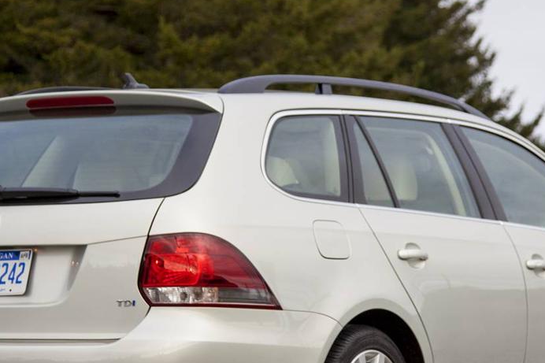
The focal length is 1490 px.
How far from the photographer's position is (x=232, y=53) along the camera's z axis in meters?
29.6

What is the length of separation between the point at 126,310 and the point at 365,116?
1.75m

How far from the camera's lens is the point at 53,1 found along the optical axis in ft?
98.6

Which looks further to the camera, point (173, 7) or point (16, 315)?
point (173, 7)

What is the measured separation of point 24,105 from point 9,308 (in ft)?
3.35

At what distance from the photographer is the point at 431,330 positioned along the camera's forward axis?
6.40 metres

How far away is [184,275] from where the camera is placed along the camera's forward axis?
5457mm

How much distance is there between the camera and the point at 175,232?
550cm

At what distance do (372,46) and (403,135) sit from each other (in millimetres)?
28935

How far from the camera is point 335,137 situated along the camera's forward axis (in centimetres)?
647

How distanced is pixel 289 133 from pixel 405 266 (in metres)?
0.75

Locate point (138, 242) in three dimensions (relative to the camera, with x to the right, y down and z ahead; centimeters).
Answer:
(-50, 23, 550)

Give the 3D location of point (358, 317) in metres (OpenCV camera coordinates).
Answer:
(0.36, 0.56, 6.13)

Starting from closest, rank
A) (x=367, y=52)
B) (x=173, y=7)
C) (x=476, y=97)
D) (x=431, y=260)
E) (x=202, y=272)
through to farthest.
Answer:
(x=202, y=272)
(x=431, y=260)
(x=173, y=7)
(x=367, y=52)
(x=476, y=97)

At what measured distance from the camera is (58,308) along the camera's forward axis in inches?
218

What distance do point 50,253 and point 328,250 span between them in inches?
43.5

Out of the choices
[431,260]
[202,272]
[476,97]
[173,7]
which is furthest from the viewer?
[476,97]

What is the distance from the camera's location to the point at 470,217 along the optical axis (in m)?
6.92

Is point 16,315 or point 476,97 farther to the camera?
point 476,97

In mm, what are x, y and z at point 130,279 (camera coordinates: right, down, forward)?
(-522, 361, 5467)

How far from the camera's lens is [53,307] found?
18.2ft

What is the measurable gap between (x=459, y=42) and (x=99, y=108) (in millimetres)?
49183
